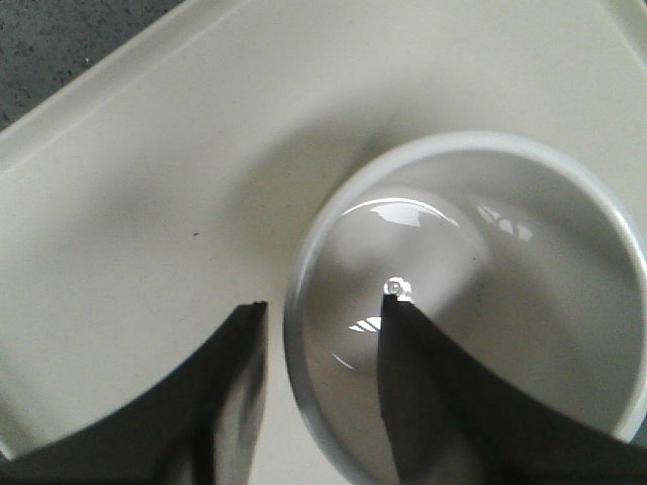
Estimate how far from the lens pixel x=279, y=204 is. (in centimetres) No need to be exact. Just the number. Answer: 20
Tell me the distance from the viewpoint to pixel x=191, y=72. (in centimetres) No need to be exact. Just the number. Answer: 20
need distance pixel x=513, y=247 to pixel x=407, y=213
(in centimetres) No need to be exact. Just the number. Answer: 4
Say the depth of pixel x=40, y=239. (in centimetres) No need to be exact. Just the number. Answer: 19
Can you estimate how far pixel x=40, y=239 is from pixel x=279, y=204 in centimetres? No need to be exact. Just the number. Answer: 9
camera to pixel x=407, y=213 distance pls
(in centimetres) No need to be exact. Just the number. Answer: 20
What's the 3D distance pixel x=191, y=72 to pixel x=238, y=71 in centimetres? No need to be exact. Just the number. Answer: 2
